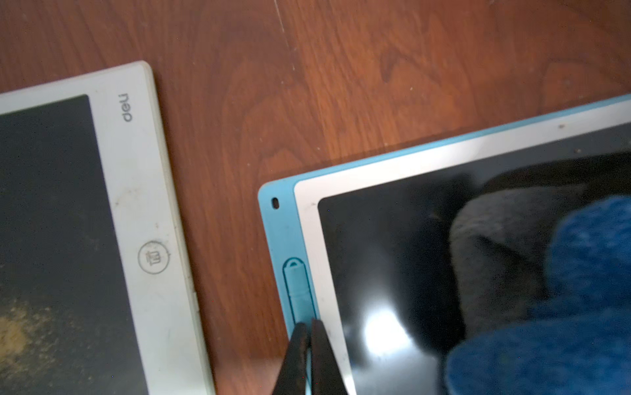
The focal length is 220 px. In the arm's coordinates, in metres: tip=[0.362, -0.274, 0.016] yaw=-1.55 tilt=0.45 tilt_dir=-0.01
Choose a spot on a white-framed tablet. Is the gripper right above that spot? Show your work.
White-framed tablet: at (559, 136)
Where the gripper would land: (310, 328)
Offset right in the image ≈ 0.105 m
Offset up in the image ≈ 0.076 m
Image right, in the arm's axes = (cos(yaw), sin(yaw)) = (cos(-1.55), sin(-1.55)) = (0.021, -1.000)
Image up, in the arm's axes = (-sin(yaw), cos(yaw)) = (1.000, 0.021)
Move = offset right × image right + offset up × image up = 0.105 × (0.021, -1.000) + 0.076 × (1.000, 0.021) = (0.078, -0.103) m
New position = tip + move = (0.362, -0.274) + (0.078, -0.103) = (0.440, -0.377) m
Length of the move = √(0.078² + (-0.103)²) = 0.129 m
Lined up (within 0.02 m)? 0.129 ≥ 0.02, so no
